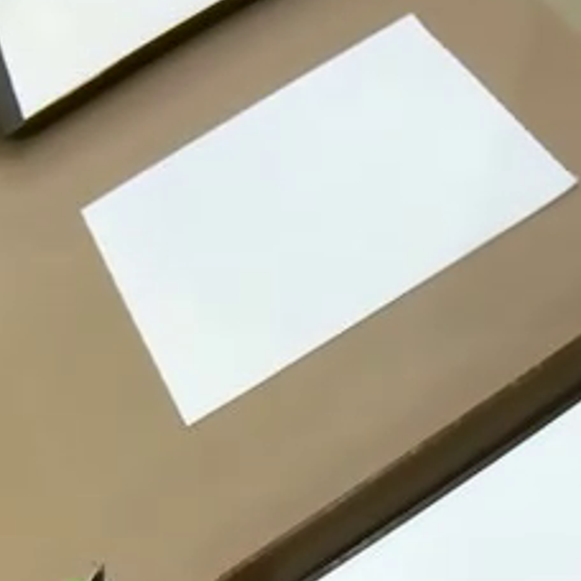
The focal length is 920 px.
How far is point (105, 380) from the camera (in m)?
0.590
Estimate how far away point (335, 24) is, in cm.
70.8
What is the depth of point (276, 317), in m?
0.587
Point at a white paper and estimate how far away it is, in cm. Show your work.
Position in the image: (358, 179)
Edges: (134, 318), (493, 100)
Size in the image = sqrt((493 - 134)^2 + (318 - 100)^2) = 420 px
Real size ≈ 29.2 cm
Depth = focal length * real size / size in the image = 920 * 29.2 / 420 = 64.0 cm
